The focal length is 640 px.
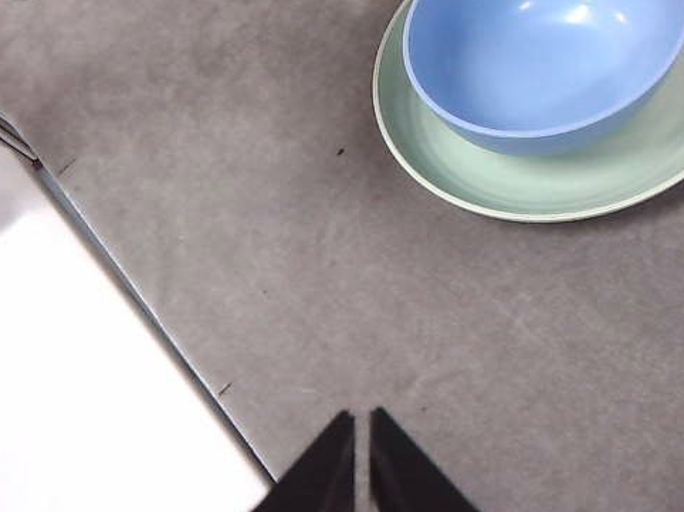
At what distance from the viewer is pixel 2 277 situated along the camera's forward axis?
44.7 centimetres

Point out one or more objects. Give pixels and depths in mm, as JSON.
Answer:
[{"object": "white panel", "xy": [23, 409], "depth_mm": 396}]

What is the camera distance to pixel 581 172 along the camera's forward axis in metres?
0.327

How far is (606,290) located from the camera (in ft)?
1.012

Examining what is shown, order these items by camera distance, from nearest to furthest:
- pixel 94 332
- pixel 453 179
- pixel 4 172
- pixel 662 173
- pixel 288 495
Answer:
pixel 288 495 → pixel 662 173 → pixel 453 179 → pixel 94 332 → pixel 4 172

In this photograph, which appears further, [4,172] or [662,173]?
[4,172]

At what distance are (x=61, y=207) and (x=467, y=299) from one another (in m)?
0.297

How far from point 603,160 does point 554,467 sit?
0.504 ft

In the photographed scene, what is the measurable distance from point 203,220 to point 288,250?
6.6 cm

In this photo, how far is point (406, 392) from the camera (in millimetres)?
322

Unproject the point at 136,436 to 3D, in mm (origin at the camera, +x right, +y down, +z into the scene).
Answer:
(-115, 102, 362)

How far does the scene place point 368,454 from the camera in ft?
1.034

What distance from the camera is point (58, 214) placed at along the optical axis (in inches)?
17.81

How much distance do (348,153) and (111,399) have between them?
0.665ft

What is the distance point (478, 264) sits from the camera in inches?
13.25

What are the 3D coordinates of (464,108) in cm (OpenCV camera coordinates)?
(6.9, -8.2, 35.9)

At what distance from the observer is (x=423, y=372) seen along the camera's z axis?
32.3cm

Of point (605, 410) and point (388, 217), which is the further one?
point (388, 217)
